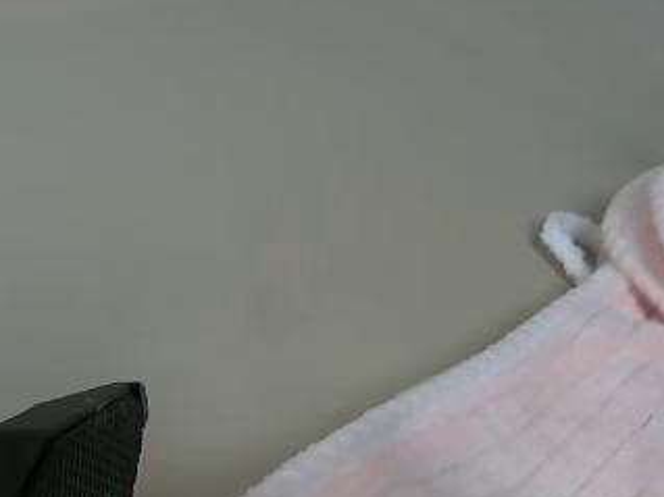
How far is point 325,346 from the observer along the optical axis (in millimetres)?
222

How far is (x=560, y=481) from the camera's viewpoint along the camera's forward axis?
0.679ft

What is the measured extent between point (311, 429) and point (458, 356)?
0.06 metres

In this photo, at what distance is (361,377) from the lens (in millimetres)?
218

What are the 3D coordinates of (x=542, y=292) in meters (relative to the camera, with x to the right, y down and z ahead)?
(0.070, 0.015, 0.273)

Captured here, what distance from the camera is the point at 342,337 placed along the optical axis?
227 mm

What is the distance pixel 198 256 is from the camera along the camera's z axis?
0.778 feet

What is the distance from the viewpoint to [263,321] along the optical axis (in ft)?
0.73

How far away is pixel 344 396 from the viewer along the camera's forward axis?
0.21m

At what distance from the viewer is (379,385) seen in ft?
0.71

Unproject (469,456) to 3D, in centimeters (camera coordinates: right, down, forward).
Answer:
(3.5, 5.3, 20.4)

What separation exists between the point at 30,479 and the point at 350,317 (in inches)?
6.64

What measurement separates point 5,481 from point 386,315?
6.97 inches

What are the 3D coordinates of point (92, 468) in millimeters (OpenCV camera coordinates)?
(-25, 23, 83)

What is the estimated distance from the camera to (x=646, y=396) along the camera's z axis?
0.794 feet
